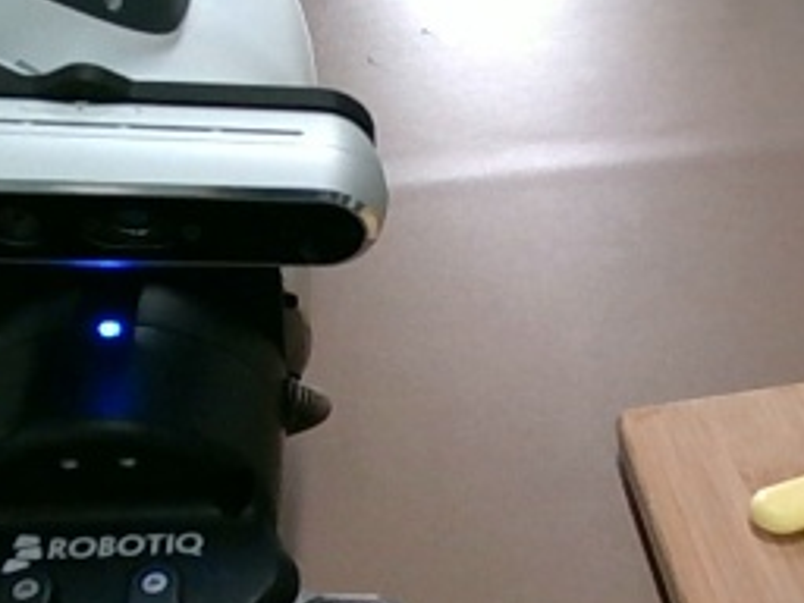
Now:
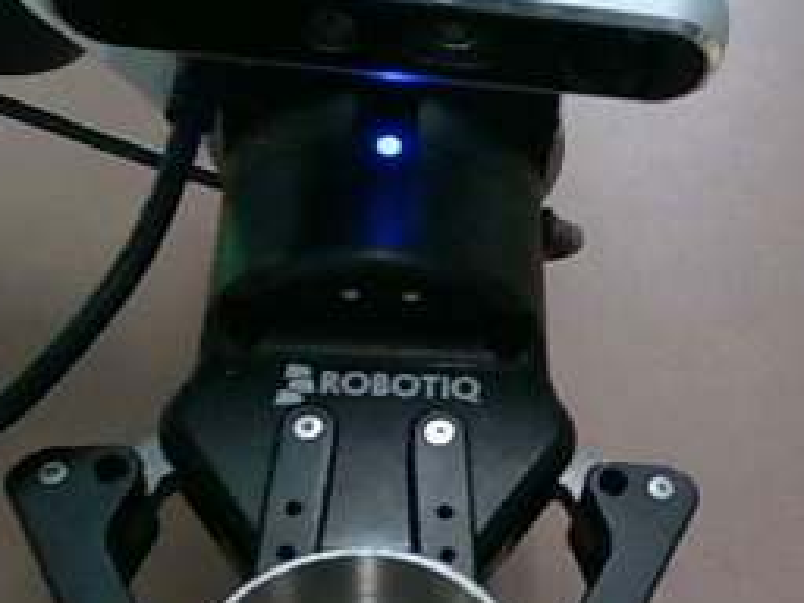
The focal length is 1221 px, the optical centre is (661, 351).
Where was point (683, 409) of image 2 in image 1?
[478, 585]
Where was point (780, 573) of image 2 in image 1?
out of view
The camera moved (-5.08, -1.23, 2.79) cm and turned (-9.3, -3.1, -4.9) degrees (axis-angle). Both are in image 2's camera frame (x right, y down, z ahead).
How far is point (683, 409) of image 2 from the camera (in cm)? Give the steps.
Same point in image 1: (478, 585)
Lens distortion: small
Corrected for the turn = (478, 585) rotated by (9.3, 3.1, 4.9) degrees = (537, 370)
Parallax in x = 537 - 683 = -146 px
Pixels from centre = 537 - 661 = -124 px
Depth = (focal length * move right - pixels from centre * move ahead) / parallax = (1221 * (-5.08) - (-124) * 2.79) / (-146) = (-6202.68 - (-345.96)) / (-146) = -5856.72 / (-146) = 40.1 cm
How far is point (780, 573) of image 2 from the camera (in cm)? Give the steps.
Same point in image 1: out of view, so can't triangulate
Estimated depth: about 34.8 cm
